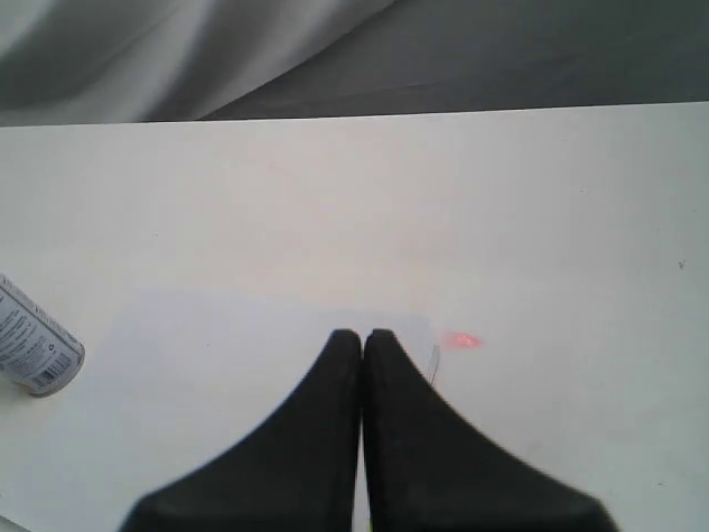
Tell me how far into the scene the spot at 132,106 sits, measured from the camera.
112.8cm
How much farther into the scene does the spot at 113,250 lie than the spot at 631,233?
18.5cm
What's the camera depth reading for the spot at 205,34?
97.0cm
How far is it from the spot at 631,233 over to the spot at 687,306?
7.9cm
